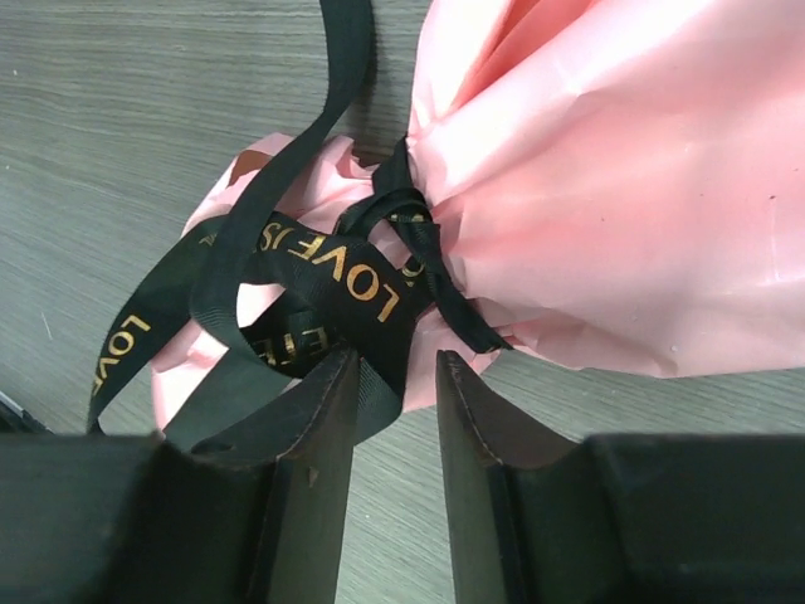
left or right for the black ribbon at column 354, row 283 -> left
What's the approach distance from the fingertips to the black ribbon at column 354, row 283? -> 1.0 cm
